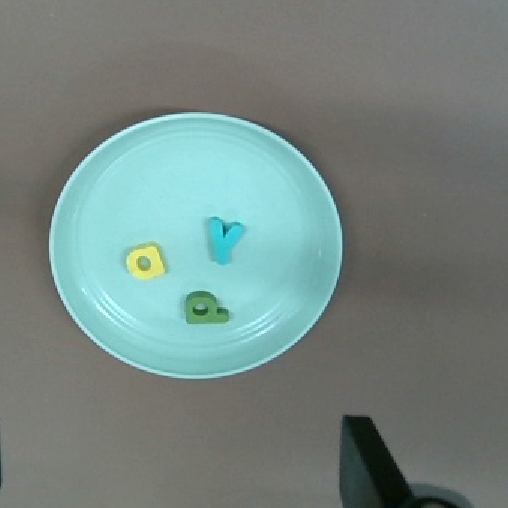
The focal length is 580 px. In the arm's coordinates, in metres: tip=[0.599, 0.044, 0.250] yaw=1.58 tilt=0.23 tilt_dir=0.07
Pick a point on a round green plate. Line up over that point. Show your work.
Round green plate: at (197, 155)
Spot straight below the gripper: (188, 182)
Offset right in the image ~ 0.006 m
Offset up in the image ~ 0.020 m
Image right, in the arm's axes = (cos(yaw), sin(yaw)) = (cos(1.58), sin(1.58)) = (-0.009, 1.000)
Image up, in the arm's axes = (-sin(yaw), cos(yaw)) = (-1.000, -0.009)
Move = offset right * image right + offset up * image up = 0.006 * (-0.009, 1.000) + 0.020 * (-1.000, -0.009) = (-0.020, 0.006) m
Goal = tip + move = (0.599, 0.044) + (-0.020, 0.006) = (0.579, 0.050) m
Distance to move = sqrt((-0.020)**2 + 0.006**2) = 0.021 m
Lined up before moving (within 0.02 m)? 0.021 >= 0.02, so no
